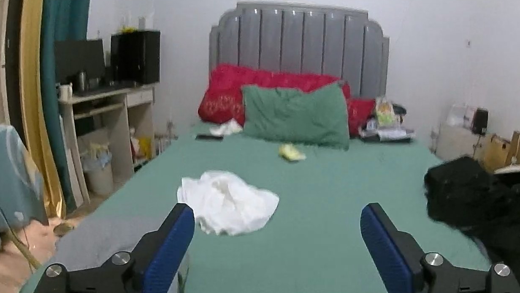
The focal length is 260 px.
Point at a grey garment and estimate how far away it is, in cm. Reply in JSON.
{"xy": [96, 239], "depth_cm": 36.8}
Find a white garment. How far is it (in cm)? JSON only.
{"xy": [225, 205], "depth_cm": 72.9}
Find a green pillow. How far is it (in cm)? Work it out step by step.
Location: (288, 115)
Endpoints: (245, 118), (347, 115)
Size in the image = √((347 − 245)² + (118 − 115)²) = 102 px
Actual size ≈ 58.9 cm
Distance from the camera = focal length × actual size ÷ size in the image = 260 × 58.9 ÷ 102 = 150.1 cm
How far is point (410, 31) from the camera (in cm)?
186.3
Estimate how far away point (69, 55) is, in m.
1.25
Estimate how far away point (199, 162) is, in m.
1.08
